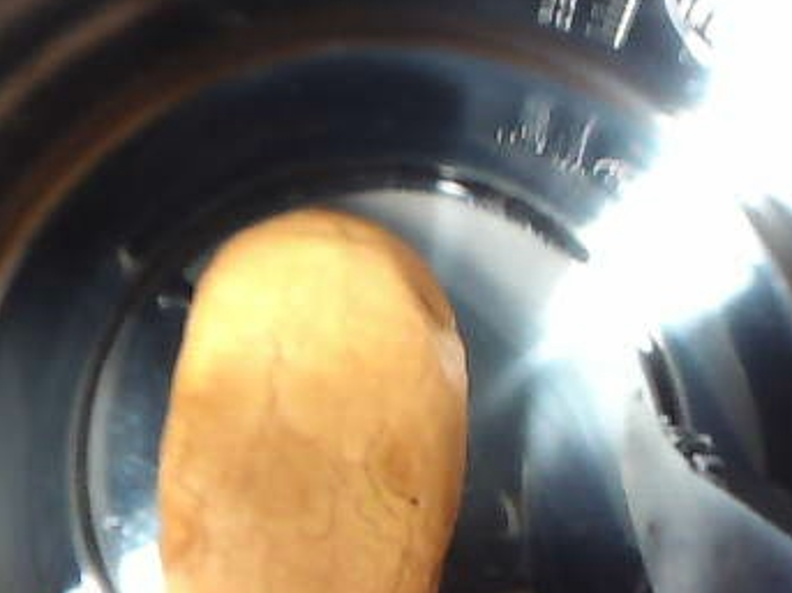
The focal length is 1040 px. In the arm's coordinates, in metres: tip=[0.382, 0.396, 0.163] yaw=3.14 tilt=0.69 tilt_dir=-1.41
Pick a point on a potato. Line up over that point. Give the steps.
Potato: at (312, 444)
Going straight down, the gripper lands at: (296, 471)
Error right in the picture ≈ 0.003 m
Error up in the picture ≈ 0.004 m
Picture right, in the arm's axes = (cos(yaw), sin(yaw)) = (cos(3.14), sin(3.14)) = (-1.000, 0.002)
Picture up, in the arm's axes = (-sin(yaw), cos(yaw)) = (-0.002, -1.000)
Move = error right × picture right + error up × picture up = 0.003 × (-1.000, 0.002) + 0.004 × (-0.002, -1.000) = (-0.003, -0.004) m
Target = tip + move = (0.382, 0.396) + (-0.003, -0.004) = (0.379, 0.392) m
Length of the move = √((-0.003)² + (-0.004)²) = 0.005 m
Lined up before the move (within 0.02 m)? 0.005 < 0.02, so yes
